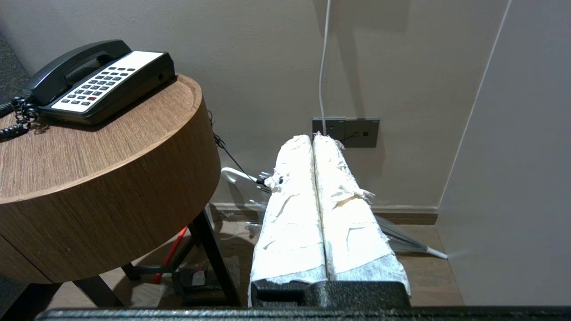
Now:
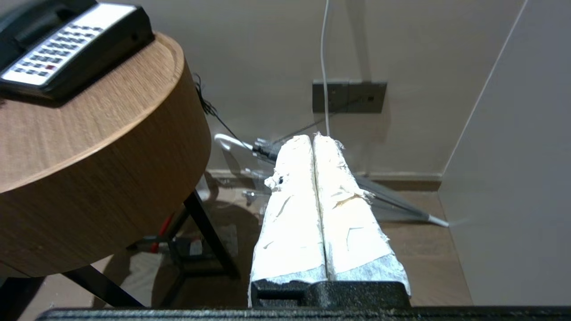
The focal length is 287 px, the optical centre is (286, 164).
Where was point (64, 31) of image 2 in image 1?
[104, 71]
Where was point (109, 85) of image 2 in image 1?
[137, 114]
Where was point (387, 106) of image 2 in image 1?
[381, 141]
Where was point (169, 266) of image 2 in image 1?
[171, 297]
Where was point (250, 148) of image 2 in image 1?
[255, 180]
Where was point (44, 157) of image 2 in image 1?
[84, 168]
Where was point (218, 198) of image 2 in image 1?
[222, 230]
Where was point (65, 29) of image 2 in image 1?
[104, 70]
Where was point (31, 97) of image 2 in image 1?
[72, 123]
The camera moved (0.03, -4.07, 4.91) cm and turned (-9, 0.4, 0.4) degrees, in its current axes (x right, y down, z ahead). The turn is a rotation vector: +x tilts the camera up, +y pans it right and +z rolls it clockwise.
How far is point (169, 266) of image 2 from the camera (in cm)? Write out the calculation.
Match in image 1: (171, 297)
Lens distortion: small
Without the rotation = (171, 297) rotated by (9, -0.4, -0.4) degrees = (176, 247)
Shift in y = 247 − 266 = -19 px
Pixels from centre = 247 − 164 = 83 px
Depth = (focal length × move down − pixels from centre × move ahead) ÷ shift = (287 × (-4.07) − 83 × 4.91) ÷ (-19) = (-1168.09 − 407.53) ÷ (-19) = -1575.62 ÷ (-19) = 82.9 cm
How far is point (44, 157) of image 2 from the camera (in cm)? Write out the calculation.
Match in image 1: (84, 168)
Lens distortion: small
Without the rotation = (84, 168) rotated by (9, -0.4, -0.4) degrees = (79, 124)
Shift in x = 79 − 44 = 35 px
Pixels from centre = 79 − 286 = -207 px
Depth = (focal length × move right − pixels from centre × move ahead) ÷ shift = (287 × 0.03 − (-207) × 4.91) ÷ 35 = (8.61 − (-1016.37)) ÷ 35 = 1024.98 ÷ 35 = 29.3 cm
